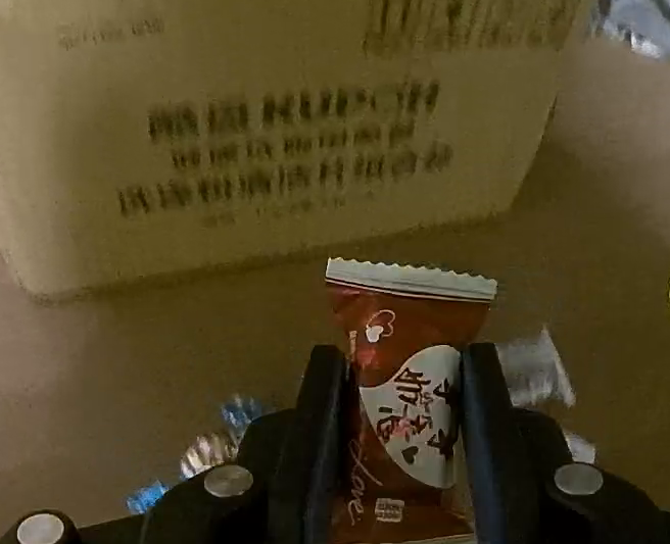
Camera distance of point (277, 320)?
Answer:
10.0 inches.
Quick sanity check: point (597, 133) more than 10 inches out from the camera?
Answer:
Yes.
Calculate the distance from point (556, 130) to point (262, 68).
Answer:
9.0 inches.
From where this photo was taken, how far away is point (262, 68)?
Answer:
7.3 inches.
How far from point (326, 155) is point (186, 361)?
Answer:
3.8 inches.
Distance of point (204, 326) relative to point (597, 133)?
Answer:
10.2 inches.
I want the one farther from the camera, point (556, 130) or point (186, 361).
Answer:
Point (556, 130).
